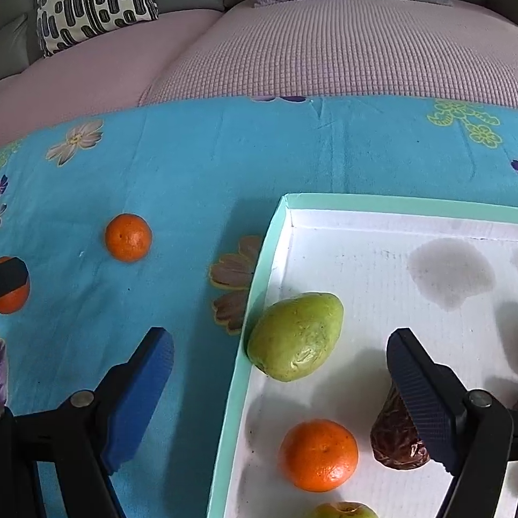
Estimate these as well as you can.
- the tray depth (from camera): 18.0cm
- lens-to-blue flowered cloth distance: 26.6cm
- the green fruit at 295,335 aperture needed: 3.7cm
